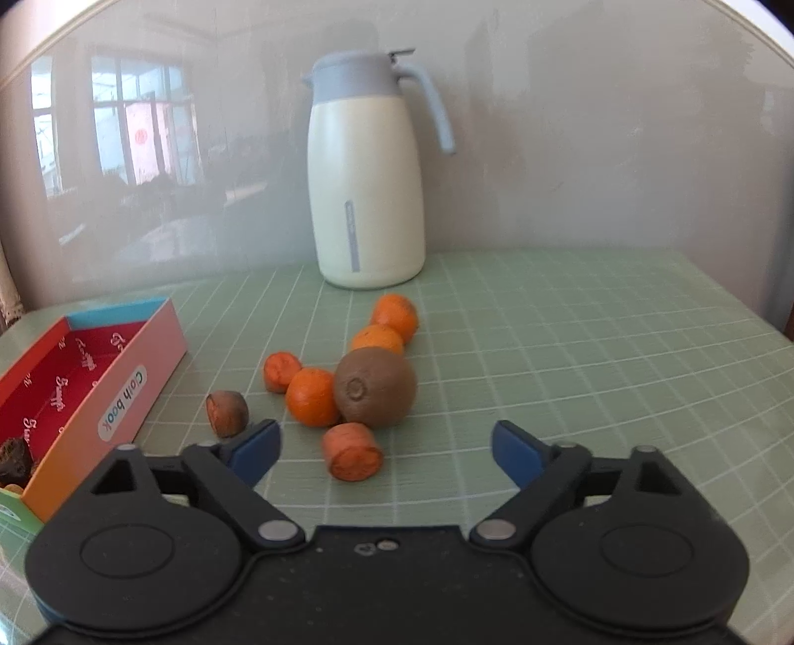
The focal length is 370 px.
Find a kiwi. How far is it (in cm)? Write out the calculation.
Location: (373, 379)
Edges: (333, 387), (416, 387)
Apparent size = 416 - 333 = 83 px
Real size ~ 4.7 cm
Depth = focal length * real size / apparent size = 370 * 4.7 / 83 = 21.0 cm
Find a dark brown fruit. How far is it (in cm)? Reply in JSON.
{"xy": [227, 408], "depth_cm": 21.7}
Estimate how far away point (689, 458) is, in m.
0.168
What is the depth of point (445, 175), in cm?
46.0
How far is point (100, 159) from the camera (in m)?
0.416
